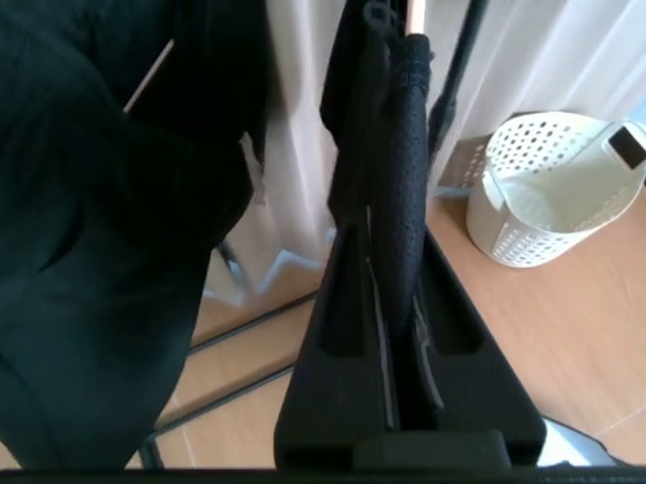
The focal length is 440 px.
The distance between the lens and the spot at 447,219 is 56.7 in.
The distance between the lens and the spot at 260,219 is 41.7 in.
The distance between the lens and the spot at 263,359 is 49.5 in.
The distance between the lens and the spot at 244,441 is 45.9 in.
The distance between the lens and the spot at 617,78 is 43.8 in.
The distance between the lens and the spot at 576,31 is 33.4 in.
